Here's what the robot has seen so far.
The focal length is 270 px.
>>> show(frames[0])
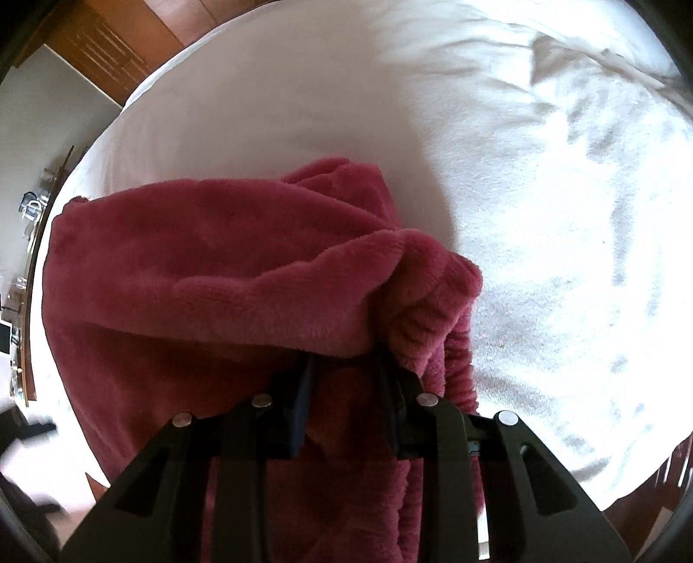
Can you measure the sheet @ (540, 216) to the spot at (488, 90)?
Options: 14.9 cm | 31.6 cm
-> 14.9 cm
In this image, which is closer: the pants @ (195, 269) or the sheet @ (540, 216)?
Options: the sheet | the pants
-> the pants
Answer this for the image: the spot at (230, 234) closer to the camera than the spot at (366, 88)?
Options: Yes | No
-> Yes
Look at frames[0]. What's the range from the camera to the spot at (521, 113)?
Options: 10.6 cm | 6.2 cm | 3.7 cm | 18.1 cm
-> 18.1 cm
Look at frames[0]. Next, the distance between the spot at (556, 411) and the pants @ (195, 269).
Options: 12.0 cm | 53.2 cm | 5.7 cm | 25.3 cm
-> 25.3 cm
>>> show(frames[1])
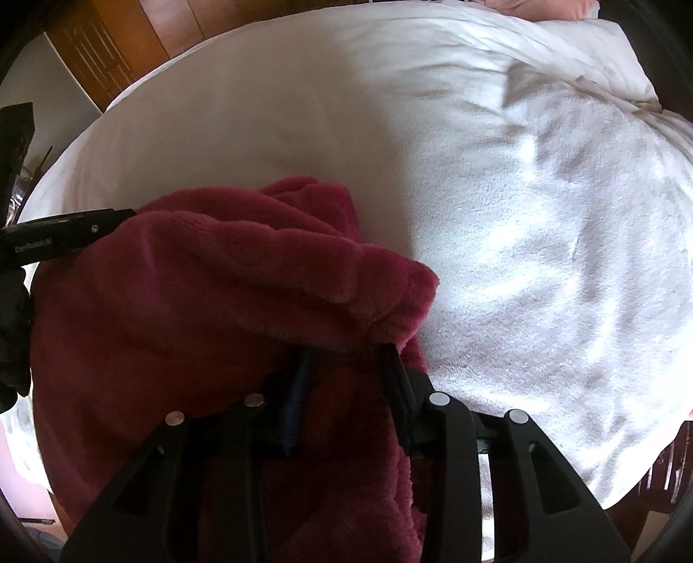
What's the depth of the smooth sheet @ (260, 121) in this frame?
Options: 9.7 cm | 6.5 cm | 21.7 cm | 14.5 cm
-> 21.7 cm
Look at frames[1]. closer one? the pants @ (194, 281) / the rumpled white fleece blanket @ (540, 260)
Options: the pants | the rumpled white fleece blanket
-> the pants
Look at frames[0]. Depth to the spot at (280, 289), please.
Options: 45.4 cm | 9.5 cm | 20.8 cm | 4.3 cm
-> 9.5 cm
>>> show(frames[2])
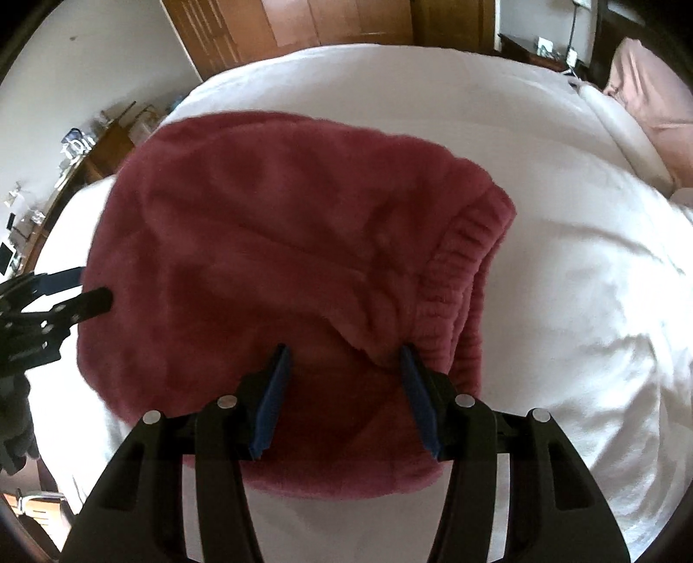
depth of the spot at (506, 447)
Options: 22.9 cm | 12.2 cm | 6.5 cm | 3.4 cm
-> 6.5 cm
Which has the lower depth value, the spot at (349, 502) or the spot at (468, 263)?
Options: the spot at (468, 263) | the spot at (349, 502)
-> the spot at (468, 263)
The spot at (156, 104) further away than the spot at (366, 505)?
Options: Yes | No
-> Yes
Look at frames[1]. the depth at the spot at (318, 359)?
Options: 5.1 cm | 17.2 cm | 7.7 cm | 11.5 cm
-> 11.5 cm
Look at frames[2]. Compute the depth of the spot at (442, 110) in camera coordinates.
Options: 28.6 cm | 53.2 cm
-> 53.2 cm
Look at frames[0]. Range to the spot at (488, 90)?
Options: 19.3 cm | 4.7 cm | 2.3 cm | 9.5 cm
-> 19.3 cm
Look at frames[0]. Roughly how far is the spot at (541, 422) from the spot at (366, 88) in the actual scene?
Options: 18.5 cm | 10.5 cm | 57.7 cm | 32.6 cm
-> 32.6 cm
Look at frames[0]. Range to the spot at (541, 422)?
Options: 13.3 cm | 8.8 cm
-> 13.3 cm
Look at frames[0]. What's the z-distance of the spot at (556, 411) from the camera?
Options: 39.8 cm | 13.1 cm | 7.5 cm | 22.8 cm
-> 13.1 cm
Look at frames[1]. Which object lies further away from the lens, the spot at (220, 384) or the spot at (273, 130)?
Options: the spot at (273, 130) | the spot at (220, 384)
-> the spot at (273, 130)
